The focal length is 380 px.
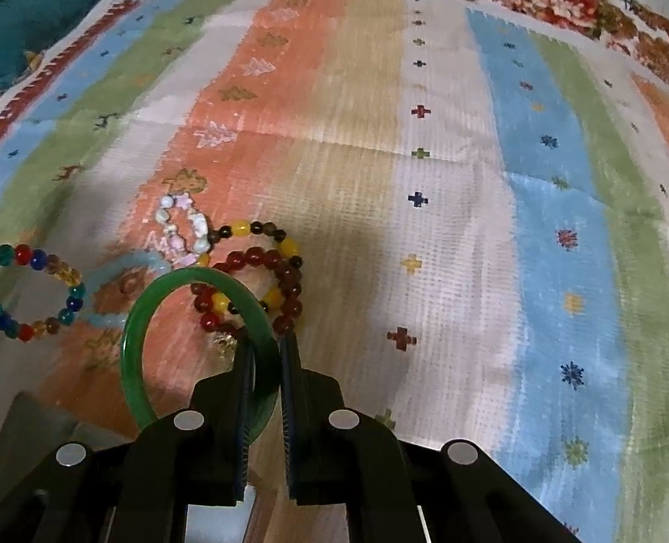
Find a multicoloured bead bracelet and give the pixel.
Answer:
(33, 293)

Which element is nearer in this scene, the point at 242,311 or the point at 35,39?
the point at 242,311

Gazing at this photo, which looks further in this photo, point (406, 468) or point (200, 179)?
point (200, 179)

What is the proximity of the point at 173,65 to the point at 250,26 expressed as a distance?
13.1cm

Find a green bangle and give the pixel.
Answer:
(175, 335)

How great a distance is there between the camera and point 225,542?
17.1cm

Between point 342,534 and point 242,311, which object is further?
point 342,534

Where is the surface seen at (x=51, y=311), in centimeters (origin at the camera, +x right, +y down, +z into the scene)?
(-21.5, 3.4, 23.2)

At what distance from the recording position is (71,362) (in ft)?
0.713

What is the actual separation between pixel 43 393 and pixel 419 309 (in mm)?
273

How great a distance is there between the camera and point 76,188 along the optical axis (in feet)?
0.969

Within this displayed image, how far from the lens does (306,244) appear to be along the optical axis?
275 mm

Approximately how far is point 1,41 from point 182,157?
53.6 centimetres

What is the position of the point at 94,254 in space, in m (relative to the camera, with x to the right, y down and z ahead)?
(-0.191, -0.012, 0.261)

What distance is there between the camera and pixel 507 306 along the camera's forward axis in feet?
0.831

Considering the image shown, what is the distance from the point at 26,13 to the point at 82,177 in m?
0.518

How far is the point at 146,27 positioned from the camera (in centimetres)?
46.9

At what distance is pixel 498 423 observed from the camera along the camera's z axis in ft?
0.694

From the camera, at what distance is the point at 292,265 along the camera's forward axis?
0.264 meters
